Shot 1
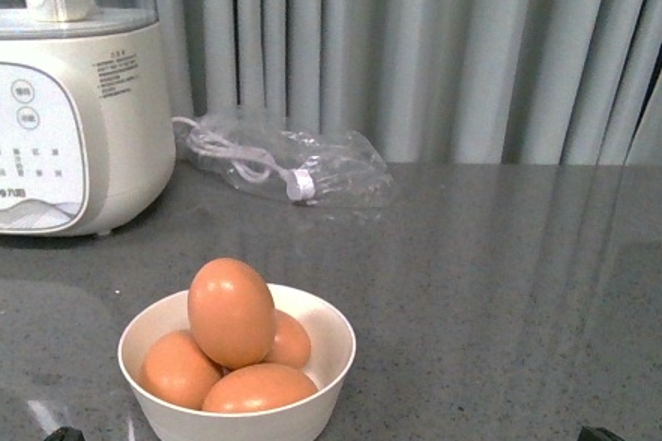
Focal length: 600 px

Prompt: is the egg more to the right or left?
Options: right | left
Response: left

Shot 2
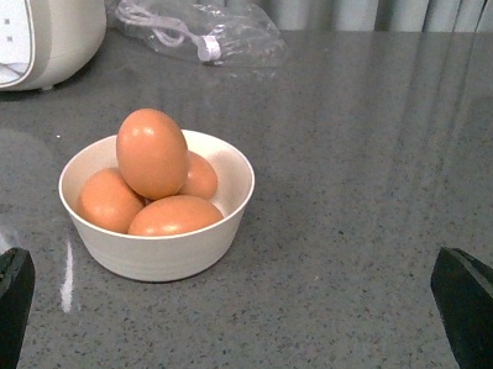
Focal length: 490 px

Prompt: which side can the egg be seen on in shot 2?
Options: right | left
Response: left

